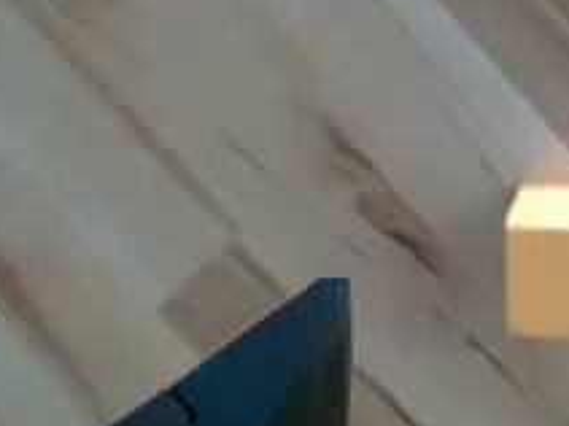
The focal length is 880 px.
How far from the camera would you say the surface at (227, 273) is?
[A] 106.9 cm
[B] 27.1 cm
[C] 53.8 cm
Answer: [B] 27.1 cm
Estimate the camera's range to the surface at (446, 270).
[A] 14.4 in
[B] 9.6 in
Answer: [B] 9.6 in
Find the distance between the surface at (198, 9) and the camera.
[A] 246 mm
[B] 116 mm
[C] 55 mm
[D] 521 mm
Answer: [A] 246 mm
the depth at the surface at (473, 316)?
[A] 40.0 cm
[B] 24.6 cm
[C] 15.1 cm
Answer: [B] 24.6 cm
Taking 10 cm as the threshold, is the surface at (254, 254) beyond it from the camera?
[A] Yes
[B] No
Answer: [A] Yes
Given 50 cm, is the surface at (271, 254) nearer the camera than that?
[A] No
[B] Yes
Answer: [B] Yes
